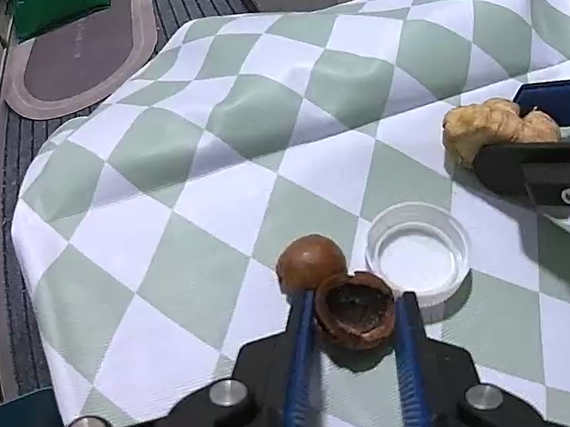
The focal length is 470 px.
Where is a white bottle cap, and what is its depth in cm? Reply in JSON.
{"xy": [418, 251], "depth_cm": 13.7}
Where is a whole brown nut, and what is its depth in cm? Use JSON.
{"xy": [310, 262], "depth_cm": 12.5}
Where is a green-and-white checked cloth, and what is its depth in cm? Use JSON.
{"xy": [219, 168], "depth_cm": 15.1}
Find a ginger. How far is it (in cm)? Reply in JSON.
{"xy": [493, 130], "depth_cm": 14.4}
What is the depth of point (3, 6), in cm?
95.6
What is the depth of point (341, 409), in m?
0.108
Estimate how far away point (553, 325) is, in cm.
12.2
